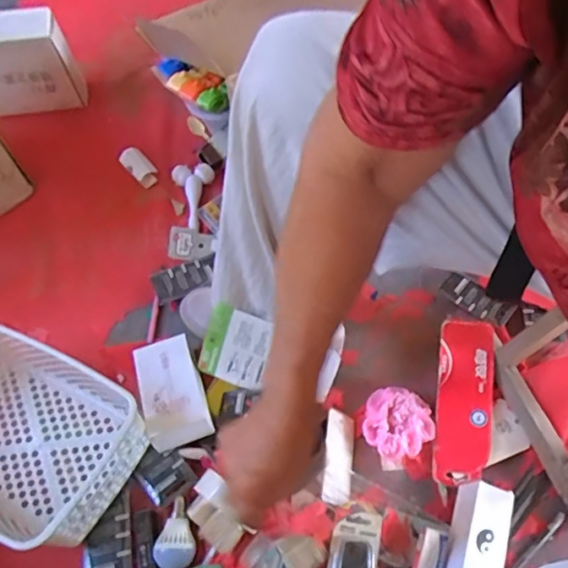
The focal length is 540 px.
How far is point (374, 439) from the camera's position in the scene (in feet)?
2.18

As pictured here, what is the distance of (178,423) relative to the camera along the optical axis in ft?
2.22

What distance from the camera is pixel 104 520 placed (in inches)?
25.97

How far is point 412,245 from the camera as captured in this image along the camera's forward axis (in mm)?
462

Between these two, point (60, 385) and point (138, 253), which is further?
point (138, 253)

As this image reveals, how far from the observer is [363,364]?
2.469ft

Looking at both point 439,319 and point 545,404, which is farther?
point 439,319

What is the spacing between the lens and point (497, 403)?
26.95 inches

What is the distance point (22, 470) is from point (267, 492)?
42.3 cm

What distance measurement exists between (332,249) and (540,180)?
14.5 cm

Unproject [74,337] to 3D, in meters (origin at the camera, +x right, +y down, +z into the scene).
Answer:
(-0.292, 0.082, 0.812)

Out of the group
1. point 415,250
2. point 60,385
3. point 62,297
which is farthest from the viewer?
point 62,297

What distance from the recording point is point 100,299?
34.55 inches

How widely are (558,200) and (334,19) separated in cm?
23.7

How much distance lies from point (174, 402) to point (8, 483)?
8.91 inches

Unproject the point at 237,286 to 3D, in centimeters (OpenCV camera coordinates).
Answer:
(-5.2, 0.7, 66.0)

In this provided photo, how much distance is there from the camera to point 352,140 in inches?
12.87

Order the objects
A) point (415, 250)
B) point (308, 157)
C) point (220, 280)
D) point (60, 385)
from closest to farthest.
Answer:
point (308, 157) < point (415, 250) < point (220, 280) < point (60, 385)

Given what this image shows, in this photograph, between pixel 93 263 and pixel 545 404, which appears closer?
pixel 545 404

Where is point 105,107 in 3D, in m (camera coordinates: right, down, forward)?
(-0.321, -0.317, 1.100)

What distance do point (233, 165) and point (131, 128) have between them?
1.916ft

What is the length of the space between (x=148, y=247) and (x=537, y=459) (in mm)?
672

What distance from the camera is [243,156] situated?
0.47 metres
